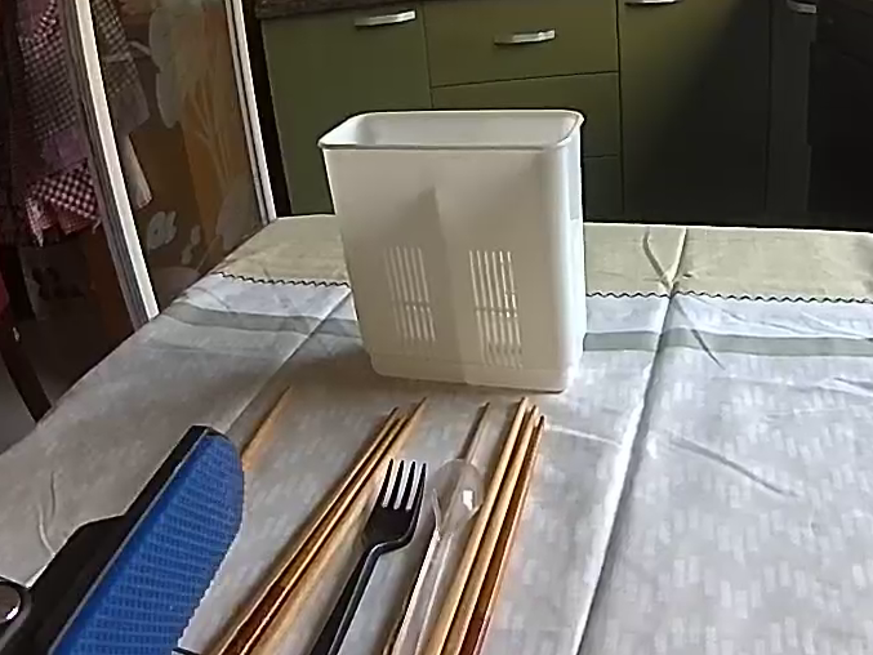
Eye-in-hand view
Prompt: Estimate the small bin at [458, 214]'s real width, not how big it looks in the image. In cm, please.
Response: 14.1

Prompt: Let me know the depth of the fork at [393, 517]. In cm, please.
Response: 37.6

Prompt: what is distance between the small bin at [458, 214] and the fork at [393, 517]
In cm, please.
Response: 16.5

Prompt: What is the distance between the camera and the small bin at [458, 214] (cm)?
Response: 43.2

